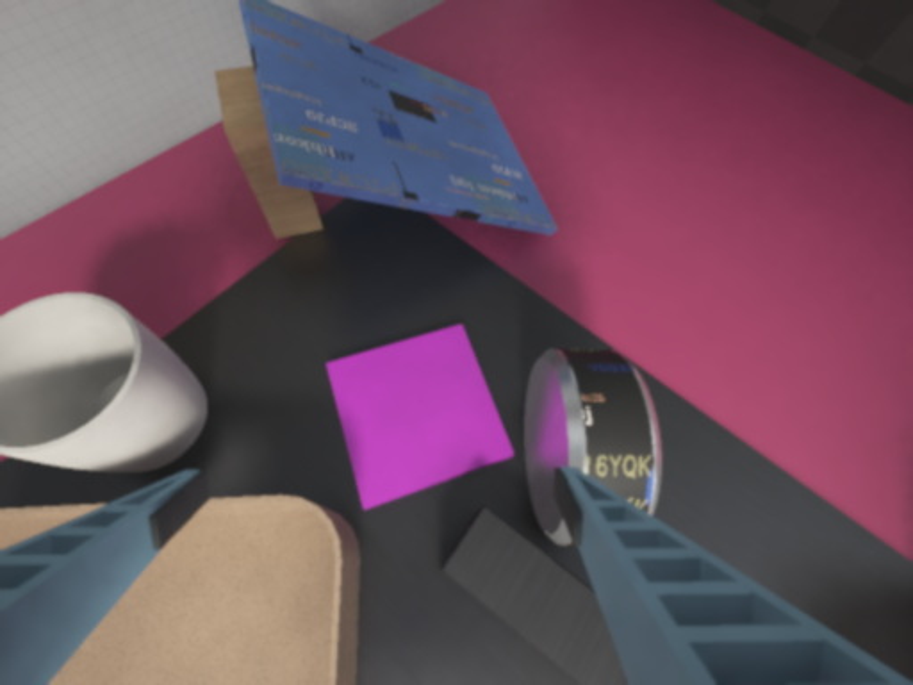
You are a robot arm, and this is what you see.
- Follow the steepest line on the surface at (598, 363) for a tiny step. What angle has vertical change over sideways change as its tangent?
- 38 degrees
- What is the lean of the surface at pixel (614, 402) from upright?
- 82 degrees
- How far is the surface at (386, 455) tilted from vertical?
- 90 degrees
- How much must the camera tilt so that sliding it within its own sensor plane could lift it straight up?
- 65 degrees
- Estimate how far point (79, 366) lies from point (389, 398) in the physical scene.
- 15.2 centimeters
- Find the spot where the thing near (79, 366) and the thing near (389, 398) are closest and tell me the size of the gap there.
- 6.5 centimeters
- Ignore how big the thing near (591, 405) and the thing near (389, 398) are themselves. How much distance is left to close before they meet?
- 0.6 centimeters
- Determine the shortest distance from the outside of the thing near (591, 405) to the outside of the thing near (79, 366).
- 16.6 centimeters
